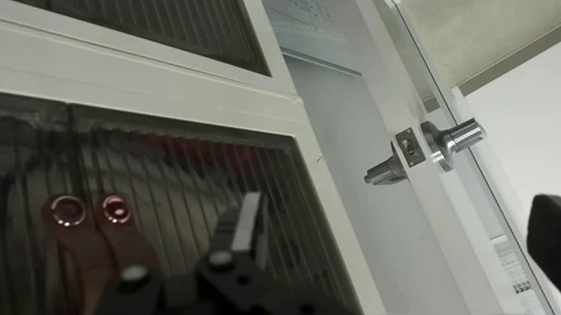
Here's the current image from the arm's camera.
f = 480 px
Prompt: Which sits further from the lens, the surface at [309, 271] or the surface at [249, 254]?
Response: surface at [309, 271]

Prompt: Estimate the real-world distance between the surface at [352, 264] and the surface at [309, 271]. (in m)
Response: 0.051

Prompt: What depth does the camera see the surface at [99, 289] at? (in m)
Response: 0.210

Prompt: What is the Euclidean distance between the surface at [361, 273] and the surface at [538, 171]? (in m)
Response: 3.097

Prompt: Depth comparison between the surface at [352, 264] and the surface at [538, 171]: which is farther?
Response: surface at [538, 171]

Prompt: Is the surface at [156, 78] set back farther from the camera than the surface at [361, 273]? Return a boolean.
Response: false

